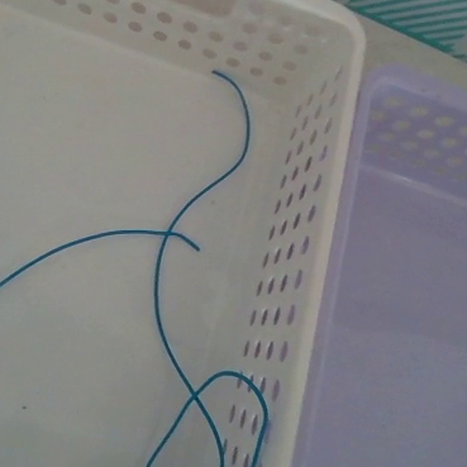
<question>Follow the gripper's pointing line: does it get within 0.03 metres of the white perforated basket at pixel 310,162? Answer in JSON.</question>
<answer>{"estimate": false}</answer>
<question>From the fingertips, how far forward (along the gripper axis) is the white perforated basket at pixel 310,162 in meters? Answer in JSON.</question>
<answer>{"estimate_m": 0.155}</answer>
